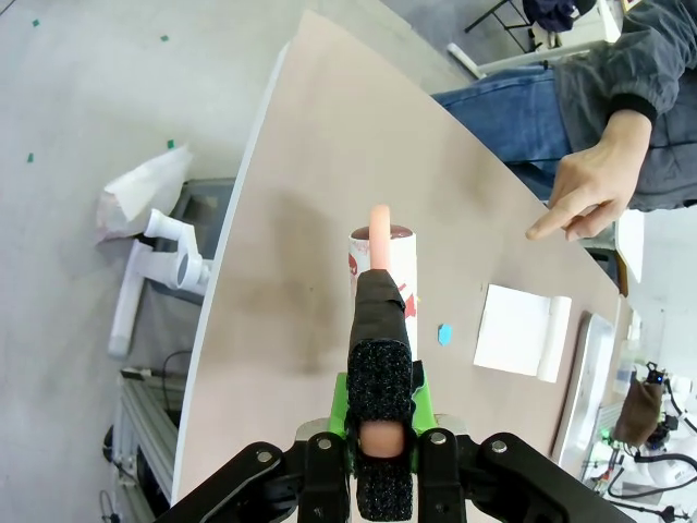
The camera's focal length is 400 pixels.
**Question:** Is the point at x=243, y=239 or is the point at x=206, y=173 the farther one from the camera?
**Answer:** The point at x=206, y=173.

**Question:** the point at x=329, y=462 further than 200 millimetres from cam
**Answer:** No.

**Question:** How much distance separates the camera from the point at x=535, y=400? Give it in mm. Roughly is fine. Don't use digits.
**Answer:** Six hundred twelve millimetres.

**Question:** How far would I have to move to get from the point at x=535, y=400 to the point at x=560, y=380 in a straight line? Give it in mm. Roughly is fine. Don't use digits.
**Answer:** One hundred twenty-six millimetres.

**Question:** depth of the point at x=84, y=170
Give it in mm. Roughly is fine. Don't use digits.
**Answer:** Eight hundred eighty-three millimetres.

